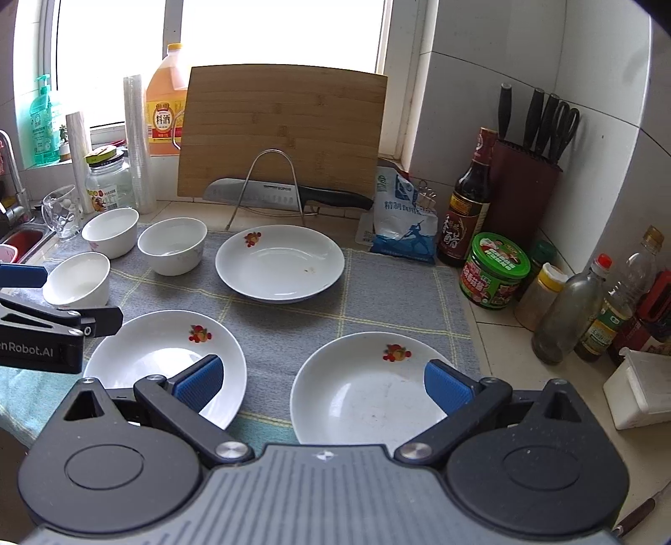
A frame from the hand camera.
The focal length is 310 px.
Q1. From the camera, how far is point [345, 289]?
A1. About 0.439 metres from the camera.

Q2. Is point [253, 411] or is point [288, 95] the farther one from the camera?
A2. That's point [288, 95].

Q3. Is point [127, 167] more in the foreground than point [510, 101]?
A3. No.

